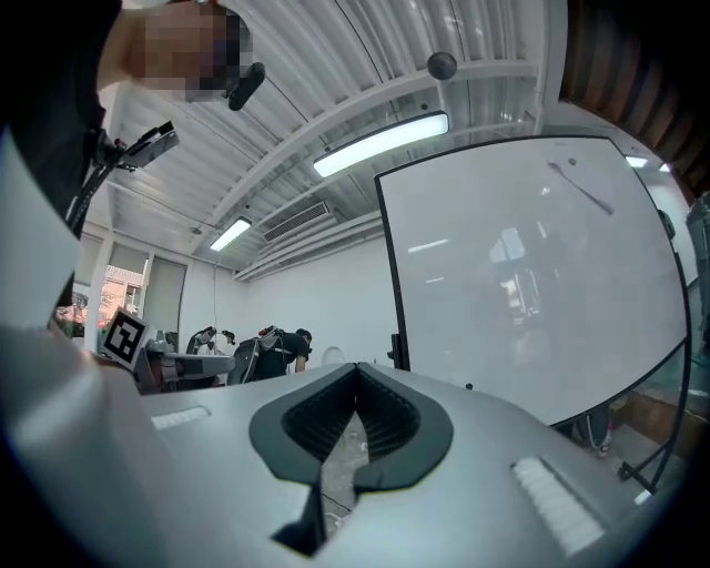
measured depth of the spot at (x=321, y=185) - 1.65 m.
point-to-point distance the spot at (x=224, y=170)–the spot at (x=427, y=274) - 2.30 m.
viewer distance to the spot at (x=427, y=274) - 0.43 m.
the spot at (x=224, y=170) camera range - 1.39 m.
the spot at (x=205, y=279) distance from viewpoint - 2.99 m.
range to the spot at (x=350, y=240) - 2.64 m.
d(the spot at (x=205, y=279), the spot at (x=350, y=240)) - 3.34 m.
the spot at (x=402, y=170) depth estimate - 0.54 m.
